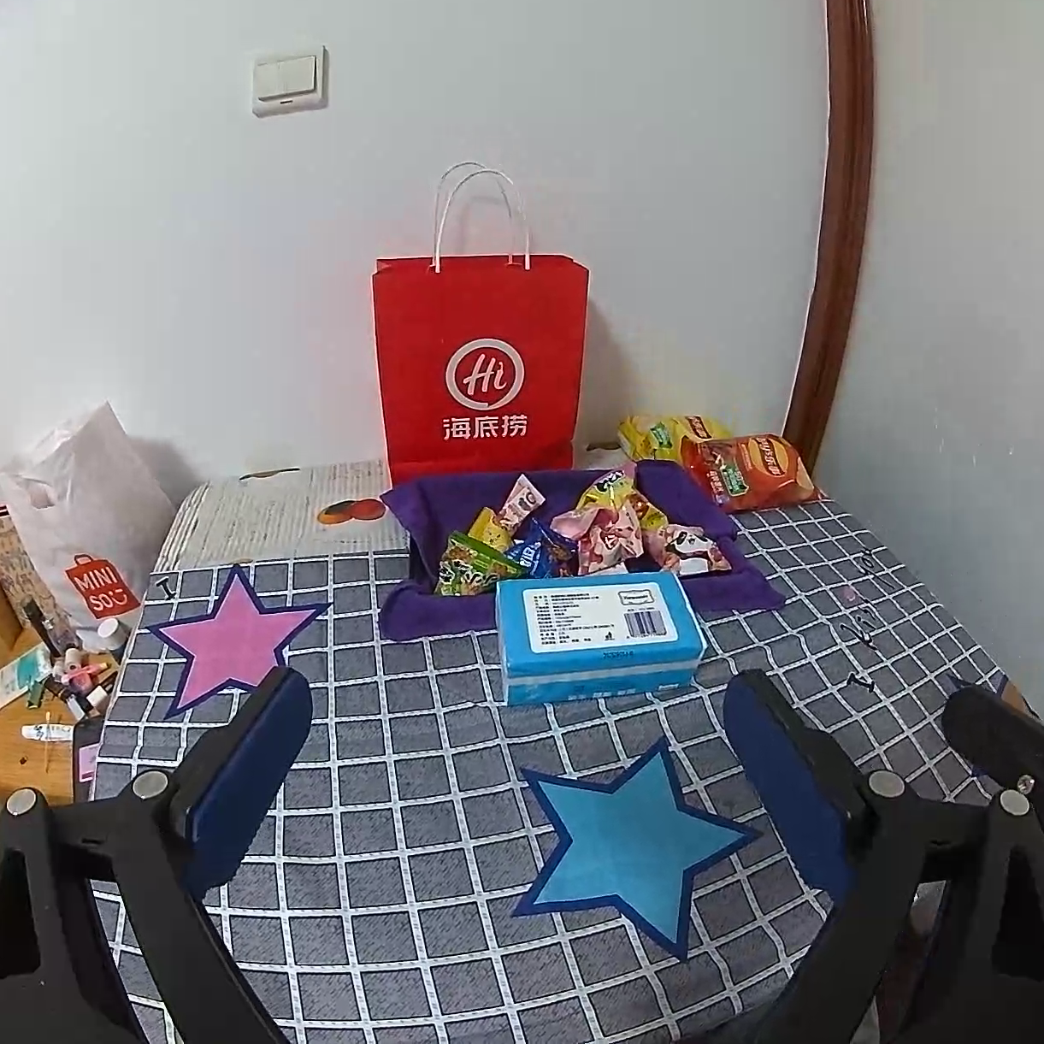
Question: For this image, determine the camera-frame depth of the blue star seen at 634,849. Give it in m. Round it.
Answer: The blue star seen at 634,849 is at a depth of 0.29 m.

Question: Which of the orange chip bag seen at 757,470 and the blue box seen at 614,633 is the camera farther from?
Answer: When the orange chip bag seen at 757,470 and the blue box seen at 614,633 are compared by camera distance, the farther is the orange chip bag.

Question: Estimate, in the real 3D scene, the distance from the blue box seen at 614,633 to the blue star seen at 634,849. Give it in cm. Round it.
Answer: In the real scene, the blue box seen at 614,633 and the blue star seen at 634,849 are separated by 16 cm, point to point.

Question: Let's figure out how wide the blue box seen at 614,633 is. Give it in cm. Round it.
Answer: The blue box seen at 614,633 is approximately 10 cm in width.

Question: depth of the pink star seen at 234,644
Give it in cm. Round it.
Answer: Along the camera's viewing axis, the pink star seen at 234,644 is 43 cm out.

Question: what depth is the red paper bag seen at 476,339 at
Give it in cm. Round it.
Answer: The camera sees the red paper bag seen at 476,339 at a depth of 52 cm.

